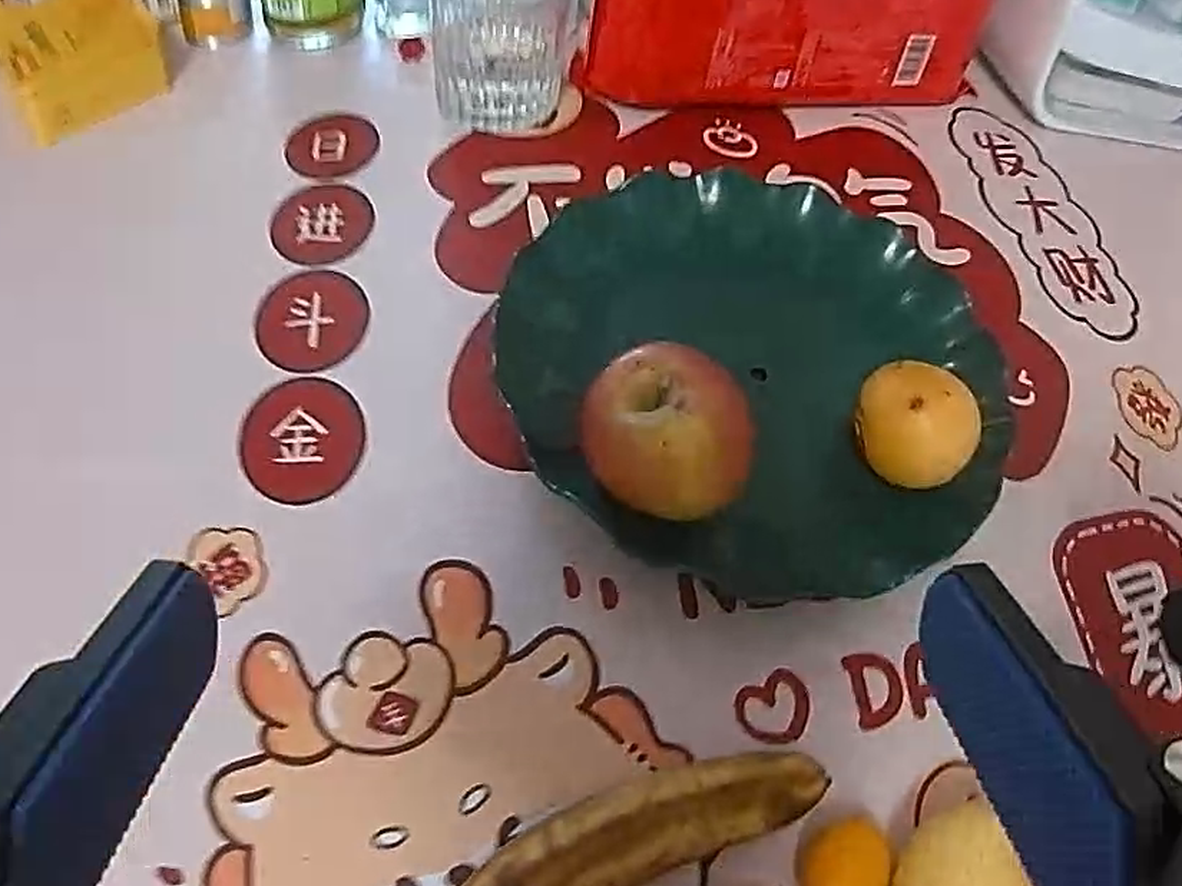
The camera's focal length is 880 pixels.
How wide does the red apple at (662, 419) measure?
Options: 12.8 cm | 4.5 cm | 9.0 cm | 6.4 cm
6.4 cm
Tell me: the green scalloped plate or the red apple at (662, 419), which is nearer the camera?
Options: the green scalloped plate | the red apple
the red apple
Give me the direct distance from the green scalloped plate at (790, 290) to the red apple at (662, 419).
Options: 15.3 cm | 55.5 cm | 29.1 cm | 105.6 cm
15.3 cm
